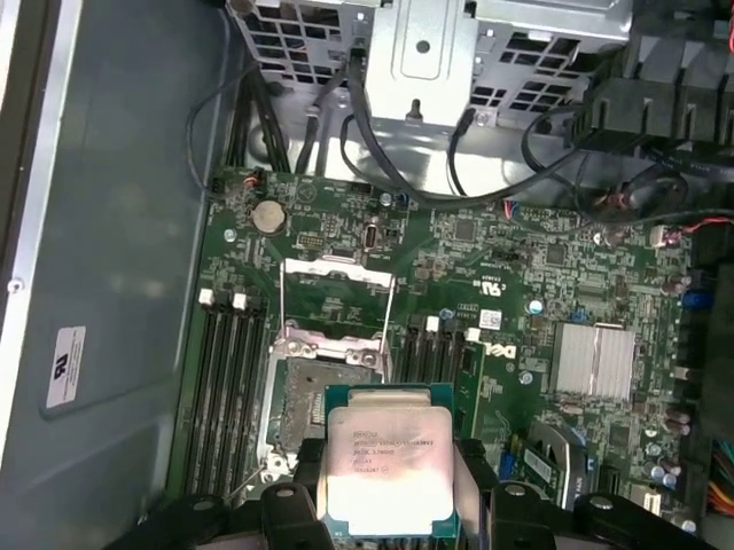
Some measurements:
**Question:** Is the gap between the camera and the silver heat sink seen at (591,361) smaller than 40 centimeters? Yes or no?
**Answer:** yes

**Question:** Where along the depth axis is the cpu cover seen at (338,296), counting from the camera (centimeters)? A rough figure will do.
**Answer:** 28

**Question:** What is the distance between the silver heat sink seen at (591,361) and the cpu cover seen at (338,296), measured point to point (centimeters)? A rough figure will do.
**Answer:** 16

